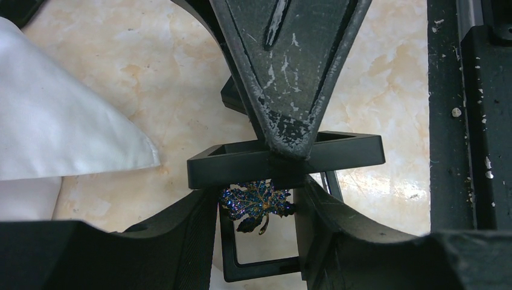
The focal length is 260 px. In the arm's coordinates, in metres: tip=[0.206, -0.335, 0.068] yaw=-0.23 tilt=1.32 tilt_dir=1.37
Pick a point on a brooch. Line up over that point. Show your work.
Brooch: pixel (251, 199)
Going straight down, the gripper lands at: (260, 178)
Error right in the image ≈ -0.003 m
Error up in the image ≈ -0.014 m
Image right, in the arm's axes = (cos(yaw), sin(yaw)) = (cos(-0.23), sin(-0.23)) = (0.974, -0.228)
Image up, in the arm's axes = (-sin(yaw), cos(yaw)) = (0.228, 0.974)
Move = error right × image right + error up × image up = -0.003 × (0.974, -0.228) + (-0.014) × (0.228, 0.974) = (-0.006, -0.013) m
Goal = tip + move = (0.206, -0.335) + (-0.006, -0.013) = (0.200, -0.348) m
Length of the move = √((-0.006)² + (-0.013)²) = 0.014 m
Lined up before the move (within 0.02 m)? 0.014 < 0.02, so yes
